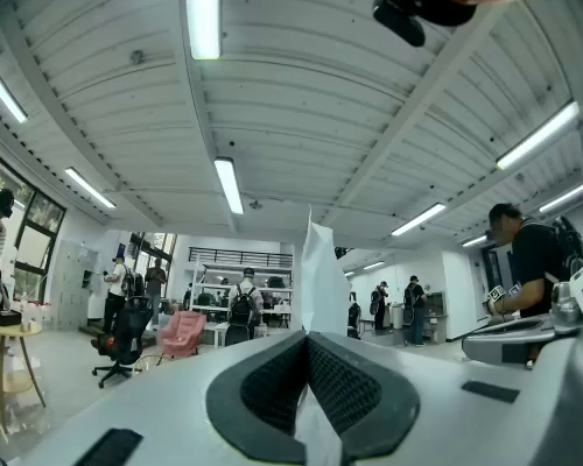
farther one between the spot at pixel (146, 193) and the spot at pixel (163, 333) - the spot at pixel (146, 193)
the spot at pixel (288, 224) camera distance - 4.01 m
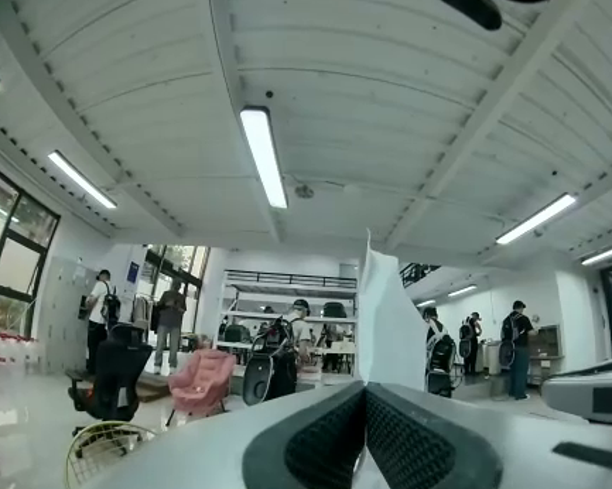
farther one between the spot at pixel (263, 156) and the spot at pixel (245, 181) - the spot at pixel (245, 181)
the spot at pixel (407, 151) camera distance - 1.89 m
